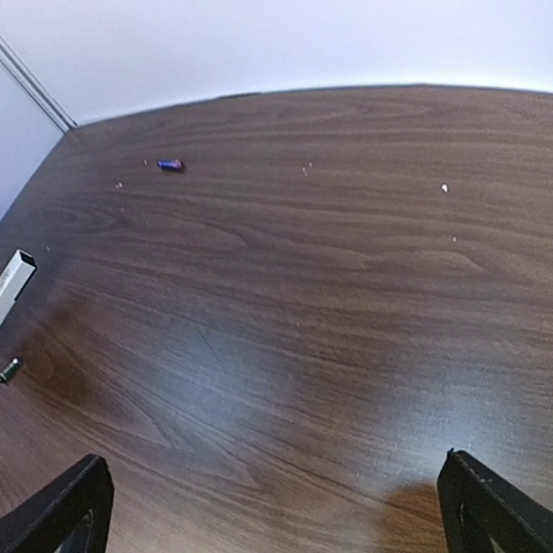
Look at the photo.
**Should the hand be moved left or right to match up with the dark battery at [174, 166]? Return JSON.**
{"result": "left"}

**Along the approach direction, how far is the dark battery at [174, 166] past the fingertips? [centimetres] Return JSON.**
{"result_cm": 41.4}

